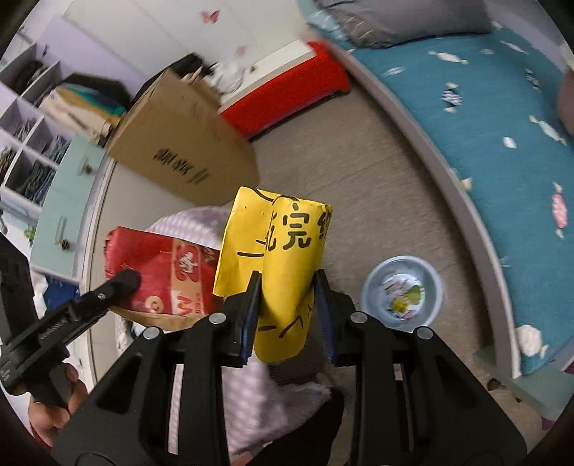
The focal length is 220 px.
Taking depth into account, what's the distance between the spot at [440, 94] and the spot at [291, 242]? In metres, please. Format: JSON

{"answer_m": 0.779}

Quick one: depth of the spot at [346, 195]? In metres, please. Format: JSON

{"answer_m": 1.036}

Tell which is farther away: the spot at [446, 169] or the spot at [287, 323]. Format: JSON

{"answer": "spot at [446, 169]"}

